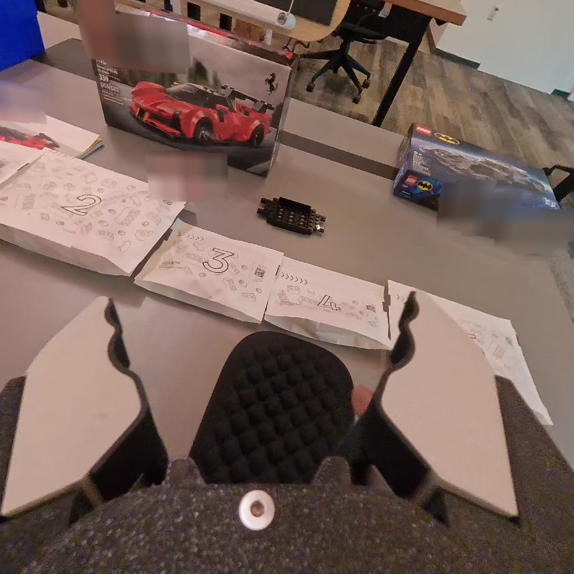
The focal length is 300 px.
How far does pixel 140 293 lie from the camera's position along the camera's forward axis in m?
0.297

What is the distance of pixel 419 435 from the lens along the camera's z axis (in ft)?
0.215

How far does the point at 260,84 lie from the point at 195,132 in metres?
0.115

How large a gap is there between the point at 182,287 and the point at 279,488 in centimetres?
26.7

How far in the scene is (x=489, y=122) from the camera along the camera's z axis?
9.663 ft

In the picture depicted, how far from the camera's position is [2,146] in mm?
338

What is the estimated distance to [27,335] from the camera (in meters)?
0.242

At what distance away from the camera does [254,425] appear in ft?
0.765

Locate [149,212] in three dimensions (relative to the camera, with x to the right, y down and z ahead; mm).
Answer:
(-158, -82, 329)

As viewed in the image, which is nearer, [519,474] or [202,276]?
[519,474]

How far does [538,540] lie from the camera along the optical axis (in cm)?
5.0

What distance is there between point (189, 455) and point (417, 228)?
447 millimetres

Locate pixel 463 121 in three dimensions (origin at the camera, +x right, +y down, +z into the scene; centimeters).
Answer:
(149.9, -141.4, 282.2)

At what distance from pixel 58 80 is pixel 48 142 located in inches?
7.64

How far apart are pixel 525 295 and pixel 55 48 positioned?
35.64 inches

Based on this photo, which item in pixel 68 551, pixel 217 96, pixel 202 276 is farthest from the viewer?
pixel 217 96

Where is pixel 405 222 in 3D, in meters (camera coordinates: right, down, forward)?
(0.181, -0.098, 0.491)

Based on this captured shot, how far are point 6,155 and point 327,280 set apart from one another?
1.340 feet

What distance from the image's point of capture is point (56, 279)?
28.1 cm

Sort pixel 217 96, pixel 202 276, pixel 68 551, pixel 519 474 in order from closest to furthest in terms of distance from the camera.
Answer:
pixel 68 551 → pixel 519 474 → pixel 202 276 → pixel 217 96

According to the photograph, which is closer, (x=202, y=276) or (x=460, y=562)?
(x=460, y=562)

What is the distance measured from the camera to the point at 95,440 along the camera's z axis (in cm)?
5.9
